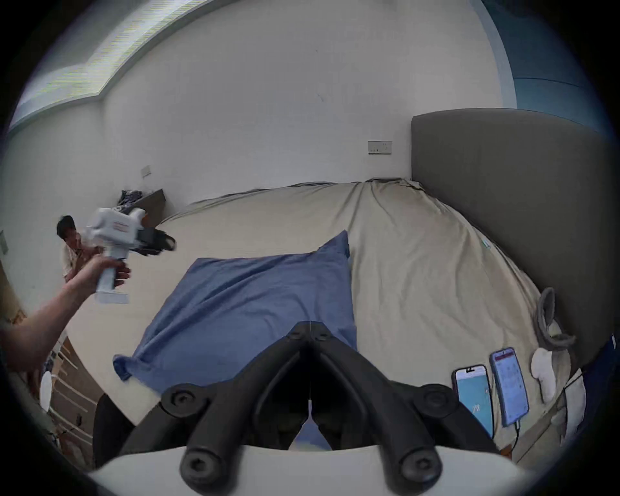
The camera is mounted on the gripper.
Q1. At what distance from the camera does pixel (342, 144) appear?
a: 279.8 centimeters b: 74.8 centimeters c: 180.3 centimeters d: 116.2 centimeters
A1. d: 116.2 centimeters

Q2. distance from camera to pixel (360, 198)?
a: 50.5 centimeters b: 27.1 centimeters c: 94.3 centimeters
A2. c: 94.3 centimeters

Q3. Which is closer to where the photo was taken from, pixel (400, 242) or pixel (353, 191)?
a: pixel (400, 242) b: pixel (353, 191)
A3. a: pixel (400, 242)

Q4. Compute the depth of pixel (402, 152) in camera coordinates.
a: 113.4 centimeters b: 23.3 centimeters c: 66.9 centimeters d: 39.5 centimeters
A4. a: 113.4 centimeters

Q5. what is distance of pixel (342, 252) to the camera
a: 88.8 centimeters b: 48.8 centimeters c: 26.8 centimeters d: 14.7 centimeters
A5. b: 48.8 centimeters

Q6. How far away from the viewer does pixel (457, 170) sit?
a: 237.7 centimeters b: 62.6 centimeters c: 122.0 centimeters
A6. b: 62.6 centimeters

